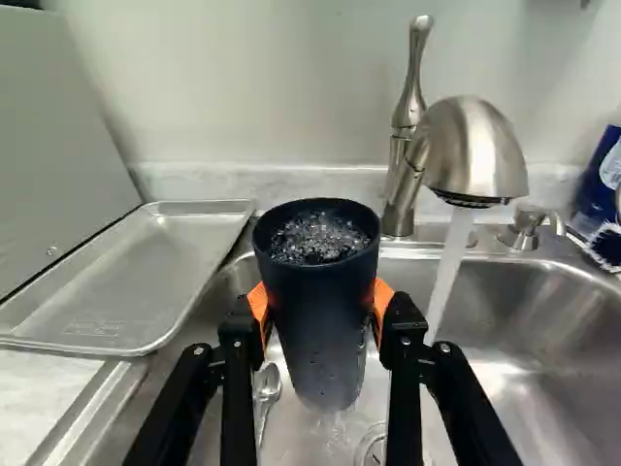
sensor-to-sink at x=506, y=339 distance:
0.37 m
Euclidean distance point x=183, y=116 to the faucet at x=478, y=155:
0.47 m
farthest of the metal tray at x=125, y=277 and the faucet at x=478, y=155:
the metal tray
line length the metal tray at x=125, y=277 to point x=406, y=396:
0.40 m
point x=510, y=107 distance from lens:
0.36 m
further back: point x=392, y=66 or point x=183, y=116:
point x=183, y=116
